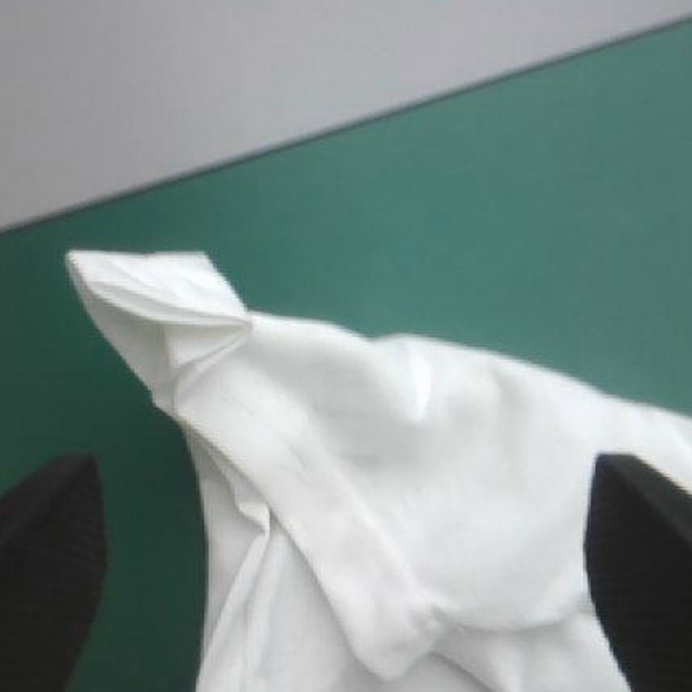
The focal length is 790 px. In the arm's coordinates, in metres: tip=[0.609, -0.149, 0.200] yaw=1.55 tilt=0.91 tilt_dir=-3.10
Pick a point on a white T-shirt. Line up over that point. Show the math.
White T-shirt: pixel (397, 484)
Going straight down, the gripper lands at: (385, 628)
Offset right in the picture ≈ 0.005 m
Offset up in the picture ≈ 0.041 m
Picture right, in the arm's axes = (cos(yaw), sin(yaw)) = (cos(1.55), sin(1.55)) = (0.021, 1.000)
Picture up, in the arm's axes = (-sin(yaw), cos(yaw)) = (-1.000, 0.021)
Move = offset right × picture right + offset up × picture up = 0.005 × (0.021, 1.000) + 0.041 × (-1.000, 0.021) = (-0.041, 0.006) m
Target = tip + move = (0.609, -0.149) + (-0.041, 0.006) = (0.568, -0.143) m
Distance to move = √((-0.041)² + 0.006²) = 0.041 m
Lined up before the move (within 0.02 m)? 0.041 ≥ 0.02, so no
